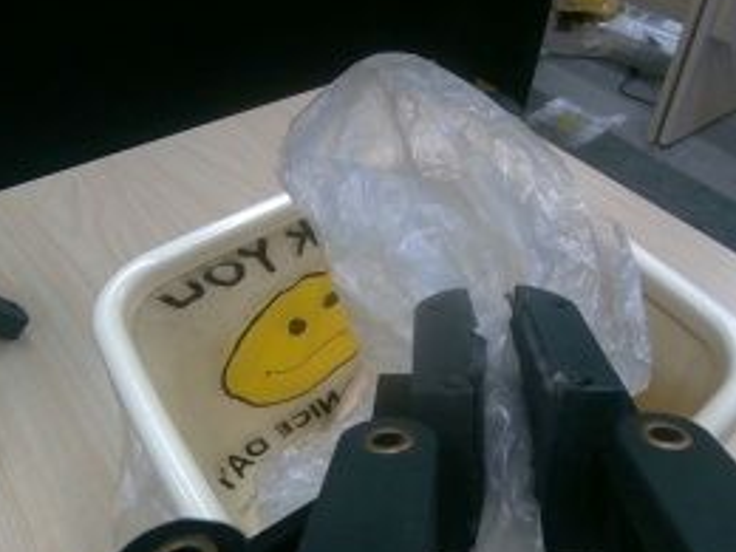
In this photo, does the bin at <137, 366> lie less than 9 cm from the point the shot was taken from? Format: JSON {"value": false}
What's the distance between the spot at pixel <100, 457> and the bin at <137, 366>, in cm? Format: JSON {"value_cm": 17.6}
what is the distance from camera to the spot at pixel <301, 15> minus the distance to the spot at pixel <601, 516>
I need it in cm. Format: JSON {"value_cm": 125.9}
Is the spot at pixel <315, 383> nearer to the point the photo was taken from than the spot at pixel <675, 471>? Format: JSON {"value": false}
